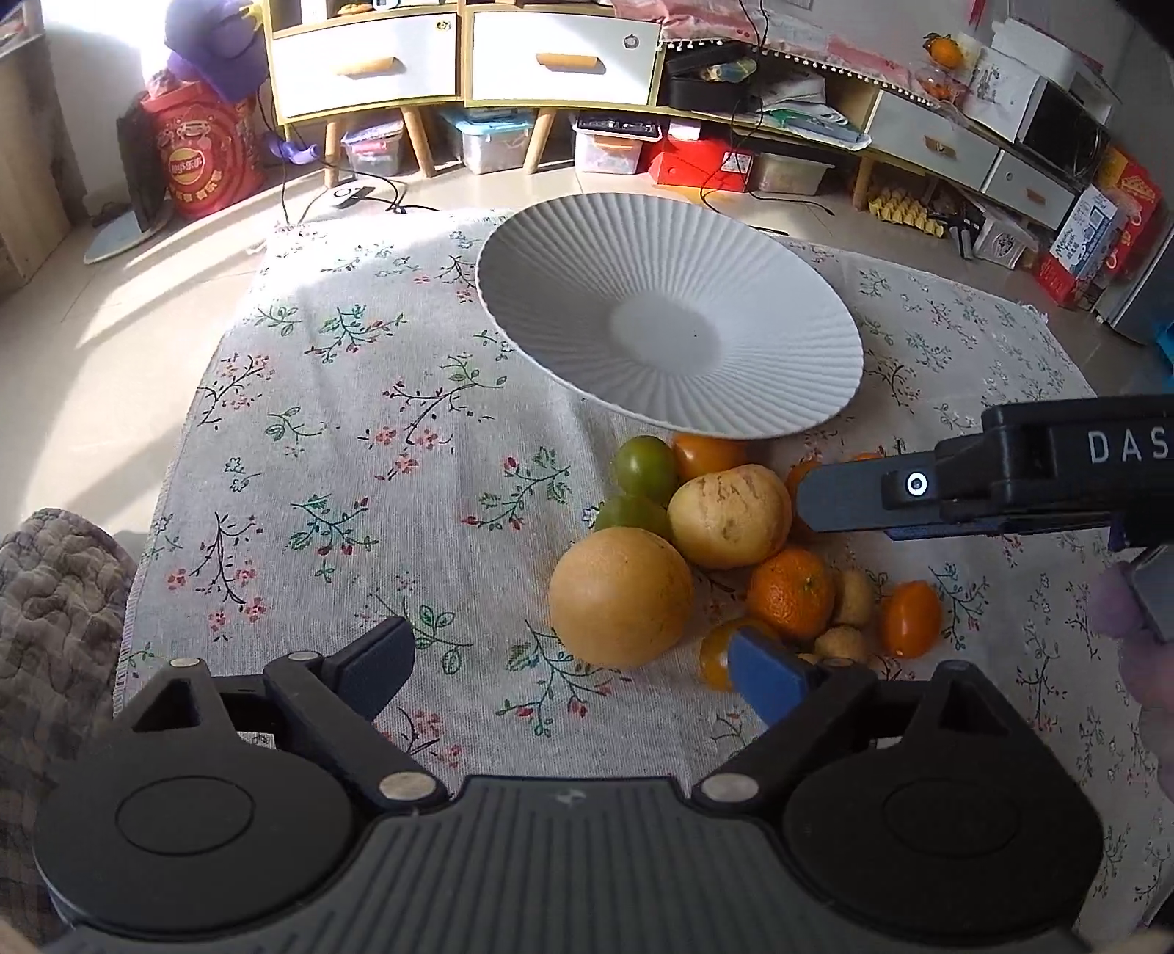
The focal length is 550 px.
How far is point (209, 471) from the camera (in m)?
0.216
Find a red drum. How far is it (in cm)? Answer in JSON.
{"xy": [201, 158], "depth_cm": 80.3}
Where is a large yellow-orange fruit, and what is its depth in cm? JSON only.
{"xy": [621, 599], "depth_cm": 17.0}
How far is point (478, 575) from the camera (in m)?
0.207
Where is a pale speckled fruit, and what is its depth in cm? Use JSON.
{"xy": [729, 517], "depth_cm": 19.1}
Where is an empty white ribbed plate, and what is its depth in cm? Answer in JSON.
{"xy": [672, 338], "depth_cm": 29.0}
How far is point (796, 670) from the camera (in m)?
0.102
